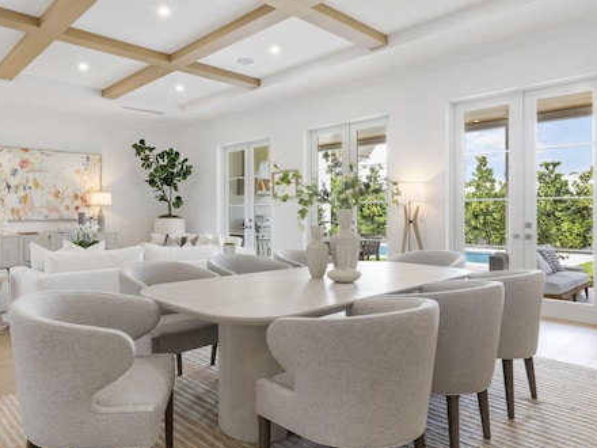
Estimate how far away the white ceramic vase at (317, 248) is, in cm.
256.2
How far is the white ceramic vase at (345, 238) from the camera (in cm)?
247.5
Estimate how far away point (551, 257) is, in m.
4.488
